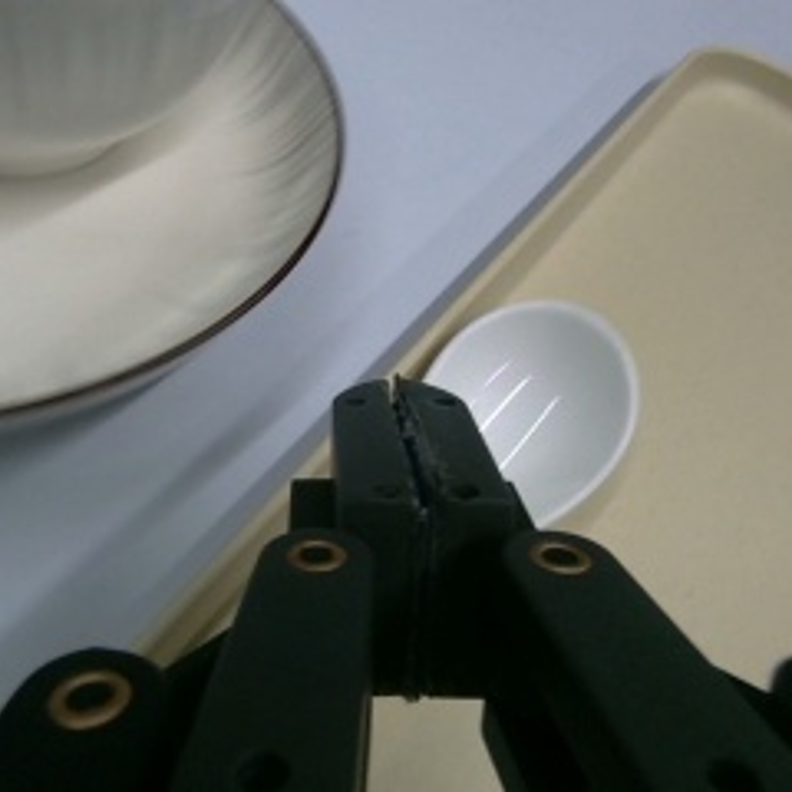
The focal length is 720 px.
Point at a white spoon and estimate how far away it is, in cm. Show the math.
Pixel: (536, 364)
Opposite edges: (489, 314), (610, 471)
Apparent span = √((610 - 489)² + (471 - 314)²) = 198 px
Physical span ≈ 4.7 cm
Depth = focal length · physical span / apparent span = 720 · 4.7 / 198 = 17.1 cm
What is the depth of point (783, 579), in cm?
16.7
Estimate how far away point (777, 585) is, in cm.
16.6
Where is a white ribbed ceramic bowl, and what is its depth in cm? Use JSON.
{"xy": [1, 87], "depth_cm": 11.7}
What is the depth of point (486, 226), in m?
0.217
